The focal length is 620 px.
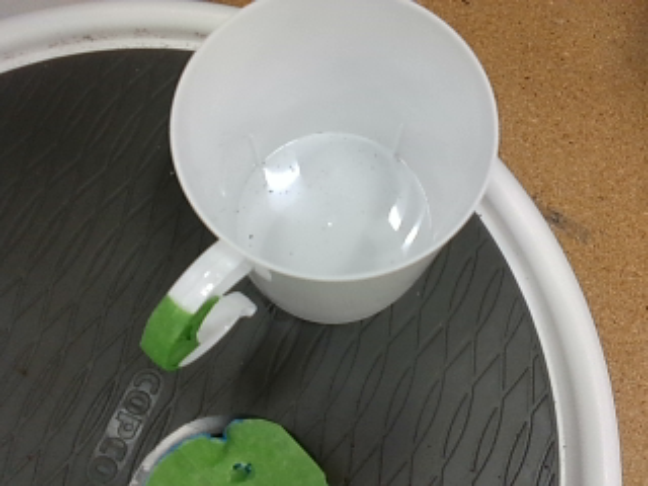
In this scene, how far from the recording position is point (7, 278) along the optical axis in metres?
0.21

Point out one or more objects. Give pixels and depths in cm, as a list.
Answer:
- empty cup (335,193): 20.7 cm
- pod (233,456): 15.9 cm

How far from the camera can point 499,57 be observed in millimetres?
452

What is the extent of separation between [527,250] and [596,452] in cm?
6.5

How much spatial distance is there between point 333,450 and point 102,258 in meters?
0.10

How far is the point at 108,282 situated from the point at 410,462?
0.12 m

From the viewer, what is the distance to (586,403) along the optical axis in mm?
192

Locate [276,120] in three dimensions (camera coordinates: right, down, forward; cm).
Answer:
(-1.8, -3.8, 19.5)

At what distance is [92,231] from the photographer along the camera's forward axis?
21.4 centimetres

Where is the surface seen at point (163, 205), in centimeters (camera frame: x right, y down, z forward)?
(-6.0, -1.3, 21.8)

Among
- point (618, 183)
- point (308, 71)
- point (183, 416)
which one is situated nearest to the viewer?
point (308, 71)

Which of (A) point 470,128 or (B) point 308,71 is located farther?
(B) point 308,71

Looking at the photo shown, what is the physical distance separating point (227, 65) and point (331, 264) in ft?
0.24

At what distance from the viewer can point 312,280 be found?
0.13m

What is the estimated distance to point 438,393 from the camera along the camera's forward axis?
0.660 ft

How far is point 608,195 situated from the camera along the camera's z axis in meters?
0.42

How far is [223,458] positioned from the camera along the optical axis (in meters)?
0.16

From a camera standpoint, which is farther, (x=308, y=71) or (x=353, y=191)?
(x=353, y=191)
